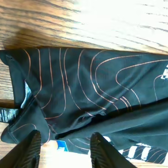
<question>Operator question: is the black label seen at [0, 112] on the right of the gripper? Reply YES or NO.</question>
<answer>NO.</answer>
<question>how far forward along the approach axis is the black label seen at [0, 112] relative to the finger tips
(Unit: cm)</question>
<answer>8.9</answer>
